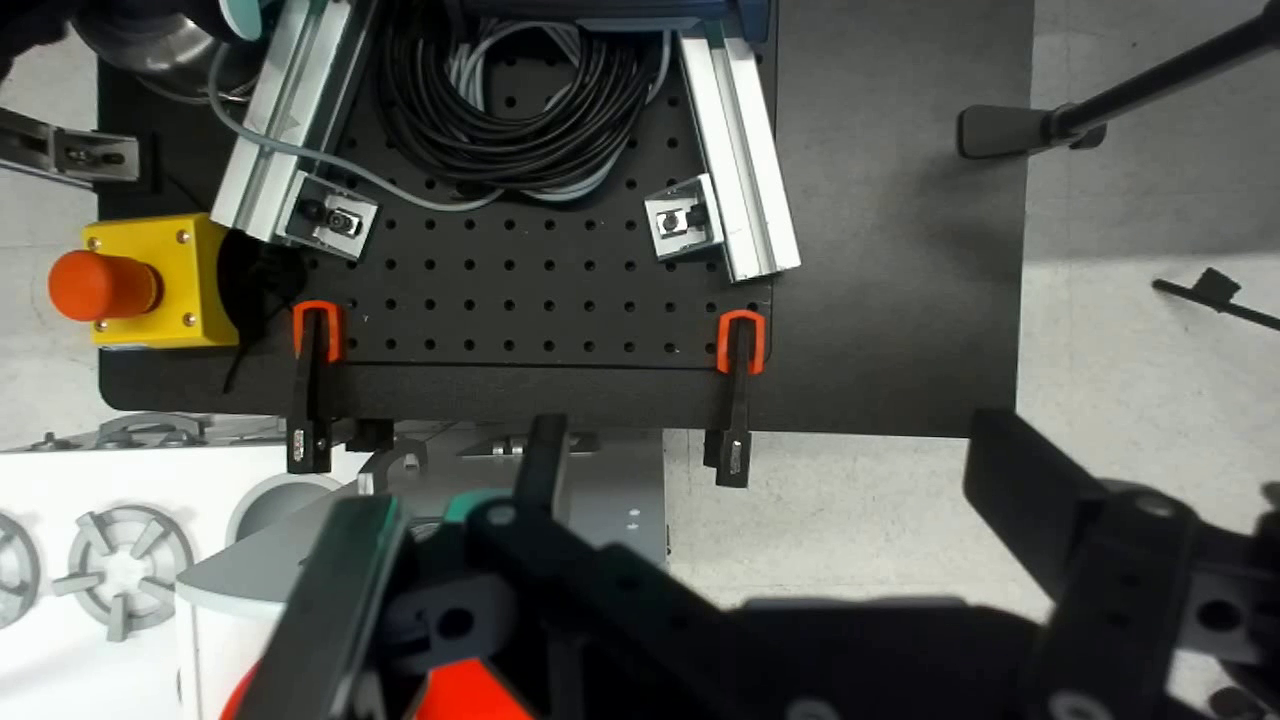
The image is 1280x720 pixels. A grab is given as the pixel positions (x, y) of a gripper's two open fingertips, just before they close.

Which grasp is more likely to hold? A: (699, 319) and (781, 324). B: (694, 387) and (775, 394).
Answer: B

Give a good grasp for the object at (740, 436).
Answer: [[708, 393], [761, 394]]

